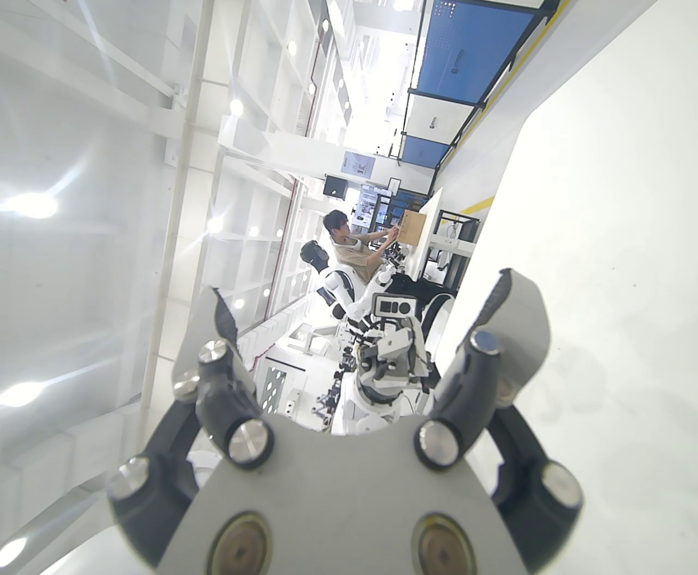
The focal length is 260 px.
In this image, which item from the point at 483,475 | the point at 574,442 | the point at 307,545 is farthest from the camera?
the point at 483,475

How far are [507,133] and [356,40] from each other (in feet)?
16.155

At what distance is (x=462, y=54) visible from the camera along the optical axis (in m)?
2.605

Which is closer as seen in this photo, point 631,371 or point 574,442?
point 631,371

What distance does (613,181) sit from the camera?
262 millimetres

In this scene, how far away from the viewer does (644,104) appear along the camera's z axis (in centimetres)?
24.7

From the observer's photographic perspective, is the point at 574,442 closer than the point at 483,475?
Yes

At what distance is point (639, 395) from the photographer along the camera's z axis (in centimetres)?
18.3

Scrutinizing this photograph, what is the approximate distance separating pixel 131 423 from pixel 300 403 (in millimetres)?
2906

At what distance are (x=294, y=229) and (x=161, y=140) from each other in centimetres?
307.0

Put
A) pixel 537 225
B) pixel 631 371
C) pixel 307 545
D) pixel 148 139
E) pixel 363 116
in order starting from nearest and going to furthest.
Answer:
pixel 307 545
pixel 631 371
pixel 537 225
pixel 148 139
pixel 363 116

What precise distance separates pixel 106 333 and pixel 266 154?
10.640 feet

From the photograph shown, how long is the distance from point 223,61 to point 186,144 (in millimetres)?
1202

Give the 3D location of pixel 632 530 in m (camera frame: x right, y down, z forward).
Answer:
(0.186, 0.172, 0.161)

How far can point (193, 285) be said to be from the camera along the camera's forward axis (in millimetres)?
3198

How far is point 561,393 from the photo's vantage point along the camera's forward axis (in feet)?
0.819

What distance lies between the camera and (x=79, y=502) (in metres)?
2.982

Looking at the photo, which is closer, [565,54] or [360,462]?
[360,462]

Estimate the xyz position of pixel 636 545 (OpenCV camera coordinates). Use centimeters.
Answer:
(18.4, 17.9, 15.6)

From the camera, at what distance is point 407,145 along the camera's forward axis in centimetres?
456.9

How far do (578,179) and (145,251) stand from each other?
13.013 ft

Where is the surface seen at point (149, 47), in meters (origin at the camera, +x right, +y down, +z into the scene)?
(-2.246, -2.489, 2.631)

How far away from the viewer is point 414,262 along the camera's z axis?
5.639 ft
